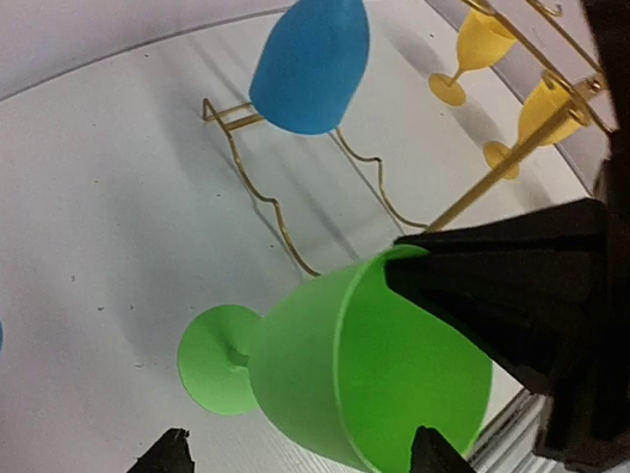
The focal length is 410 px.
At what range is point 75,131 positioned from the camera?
1.490 ft

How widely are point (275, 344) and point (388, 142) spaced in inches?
18.66

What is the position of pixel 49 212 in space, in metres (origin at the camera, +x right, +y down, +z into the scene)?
(-0.311, -0.030, 0.406)

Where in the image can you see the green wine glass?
(352, 380)

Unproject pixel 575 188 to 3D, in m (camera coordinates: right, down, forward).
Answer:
(0.493, -0.092, 0.657)

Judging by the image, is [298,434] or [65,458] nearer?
[298,434]

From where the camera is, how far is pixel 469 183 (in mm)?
579

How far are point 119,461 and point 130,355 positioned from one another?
11.1 cm

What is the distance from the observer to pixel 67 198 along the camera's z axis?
16.46 inches

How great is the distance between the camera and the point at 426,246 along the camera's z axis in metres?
0.143

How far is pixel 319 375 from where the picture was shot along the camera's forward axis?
11.2 cm

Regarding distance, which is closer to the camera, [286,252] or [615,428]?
[615,428]

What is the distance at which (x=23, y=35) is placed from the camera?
1.320 feet

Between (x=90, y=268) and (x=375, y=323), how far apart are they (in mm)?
352

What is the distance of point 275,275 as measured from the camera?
1.468ft

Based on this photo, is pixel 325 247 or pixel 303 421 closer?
pixel 303 421

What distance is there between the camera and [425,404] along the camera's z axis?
15.1cm

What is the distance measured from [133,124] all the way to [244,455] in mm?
417
